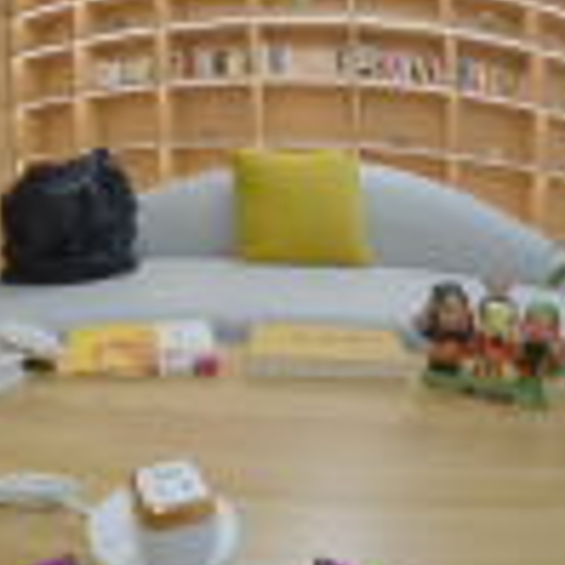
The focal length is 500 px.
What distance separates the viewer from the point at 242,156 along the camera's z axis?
1493mm

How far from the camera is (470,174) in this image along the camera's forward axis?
2.86 meters

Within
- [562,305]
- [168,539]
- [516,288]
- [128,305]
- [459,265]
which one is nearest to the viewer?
[168,539]

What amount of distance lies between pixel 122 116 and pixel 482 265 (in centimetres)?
234.0

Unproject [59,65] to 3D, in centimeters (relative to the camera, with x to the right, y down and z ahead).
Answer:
(-136.6, -150.0, 283.5)

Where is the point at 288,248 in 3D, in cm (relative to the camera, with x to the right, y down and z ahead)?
(1.9, -10.1, 144.9)

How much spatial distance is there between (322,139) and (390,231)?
57.34 inches

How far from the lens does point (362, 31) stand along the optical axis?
262.2 centimetres

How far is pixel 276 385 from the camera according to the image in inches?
22.86

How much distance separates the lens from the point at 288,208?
1.46m

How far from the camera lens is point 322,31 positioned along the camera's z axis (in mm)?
2666

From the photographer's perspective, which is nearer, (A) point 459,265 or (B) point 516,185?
(A) point 459,265

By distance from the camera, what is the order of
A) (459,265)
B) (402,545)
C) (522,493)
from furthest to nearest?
(459,265) → (522,493) → (402,545)

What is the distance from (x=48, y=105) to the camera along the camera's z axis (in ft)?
9.24

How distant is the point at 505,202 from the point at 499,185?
0.370 feet

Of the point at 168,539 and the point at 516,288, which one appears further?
the point at 516,288

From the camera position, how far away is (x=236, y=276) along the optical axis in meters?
1.27

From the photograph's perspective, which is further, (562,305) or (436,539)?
(562,305)

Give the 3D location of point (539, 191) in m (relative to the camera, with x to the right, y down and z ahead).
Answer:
(1.577, -0.617, 2.719)

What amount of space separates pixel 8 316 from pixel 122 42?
236.9 centimetres

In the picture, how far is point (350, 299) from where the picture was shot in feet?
3.67

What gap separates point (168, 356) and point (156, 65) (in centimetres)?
257.4

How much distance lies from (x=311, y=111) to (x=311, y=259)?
5.417ft
